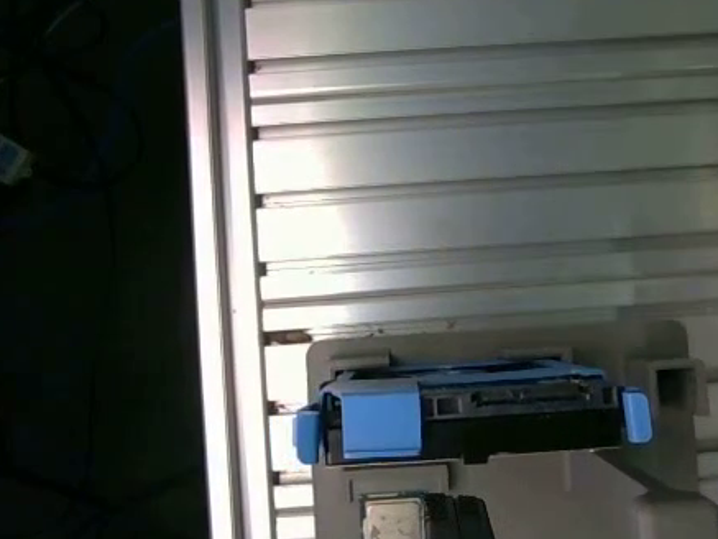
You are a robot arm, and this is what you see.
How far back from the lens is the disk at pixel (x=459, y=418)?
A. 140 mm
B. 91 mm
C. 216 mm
C. 216 mm
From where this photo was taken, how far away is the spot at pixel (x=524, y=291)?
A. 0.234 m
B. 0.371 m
B. 0.371 m
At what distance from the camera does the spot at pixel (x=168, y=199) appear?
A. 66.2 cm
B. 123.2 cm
B. 123.2 cm
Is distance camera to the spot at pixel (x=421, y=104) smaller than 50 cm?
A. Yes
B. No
A. Yes
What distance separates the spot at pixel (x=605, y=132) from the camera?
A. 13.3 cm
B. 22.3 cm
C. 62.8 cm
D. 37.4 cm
D. 37.4 cm
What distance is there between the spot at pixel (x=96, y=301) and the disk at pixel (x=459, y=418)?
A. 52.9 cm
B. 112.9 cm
B. 112.9 cm
